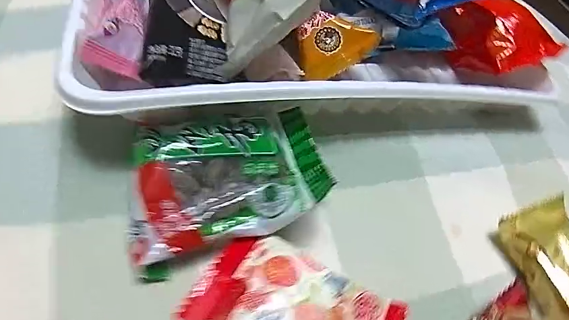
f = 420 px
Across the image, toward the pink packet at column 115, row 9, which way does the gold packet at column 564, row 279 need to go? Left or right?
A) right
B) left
B
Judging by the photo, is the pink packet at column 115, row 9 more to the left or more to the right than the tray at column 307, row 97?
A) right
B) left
B
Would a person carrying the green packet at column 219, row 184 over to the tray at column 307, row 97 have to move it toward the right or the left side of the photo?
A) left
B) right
B
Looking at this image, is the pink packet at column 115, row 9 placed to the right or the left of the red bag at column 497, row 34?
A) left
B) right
A
